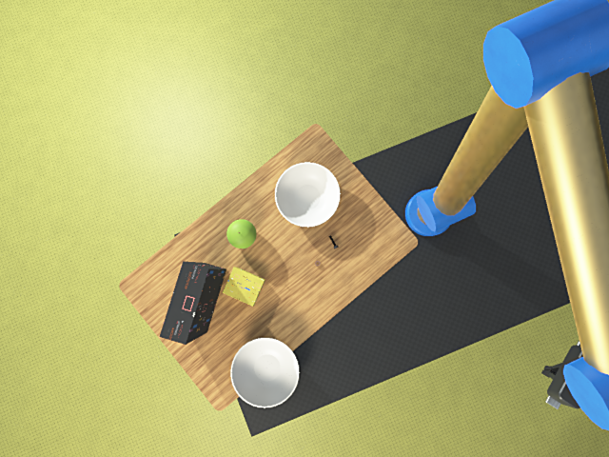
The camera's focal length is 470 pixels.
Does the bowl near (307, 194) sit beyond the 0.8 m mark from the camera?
yes
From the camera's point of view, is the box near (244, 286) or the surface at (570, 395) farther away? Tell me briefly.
The box near (244, 286).
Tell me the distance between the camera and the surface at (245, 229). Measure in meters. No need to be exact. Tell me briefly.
The surface at (245, 229) sits about 1.2 m away.
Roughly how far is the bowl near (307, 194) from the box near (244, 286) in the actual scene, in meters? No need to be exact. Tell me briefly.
Looks like 0.3 m.
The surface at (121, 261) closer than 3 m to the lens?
yes
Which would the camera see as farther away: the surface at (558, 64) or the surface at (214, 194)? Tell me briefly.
It would be the surface at (214, 194).
